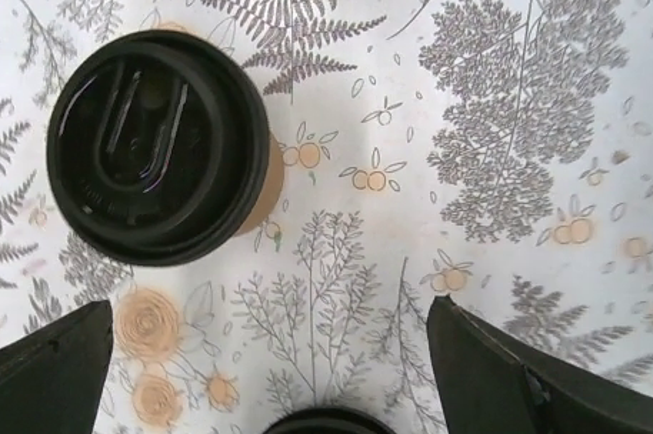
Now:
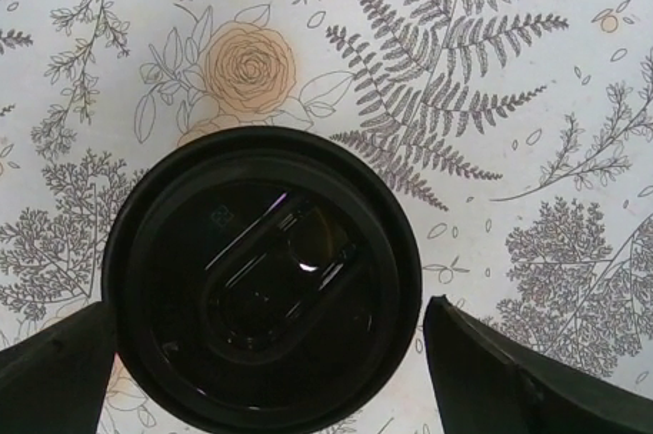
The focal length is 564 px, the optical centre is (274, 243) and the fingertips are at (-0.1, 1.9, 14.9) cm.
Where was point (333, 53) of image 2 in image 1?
[213, 11]
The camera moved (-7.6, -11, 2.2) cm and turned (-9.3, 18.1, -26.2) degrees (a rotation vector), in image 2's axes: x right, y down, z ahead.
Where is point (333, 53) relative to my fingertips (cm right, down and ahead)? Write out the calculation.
Same point in image 1: (213, 11)
Lens distortion: small
Corrected for the turn = (213, 11) rotated by (9.3, -18.1, 26.2) degrees = (166, -167)
Shift in y = -167 - 53 = -220 px
Pixels from centre = -167 - 243 = -410 px
Depth = (focal length * move down - pixels from centre * move ahead) / shift = (564 * (-11) - (-410) * 2.2) / (-220) = (-6204 - (-902)) / (-220) = -5302 / (-220) = 24.1 cm
Right of the camera = (x - centre x) * depth / focal length = (333 - 274) * 24.1 / 564 = 2.5 cm
Down from the camera = (y - centre y) * depth / focal length = (53 - 243) * 24.1 / 564 = -8.1 cm
Offset = (right, down, depth) - fingertips = (2.5, -8.1, 24.1) - (-0.1, 1.9, 14.9) = (2.6, -10.0, 9.2) cm
Would the fingertips close on that exact spot? no
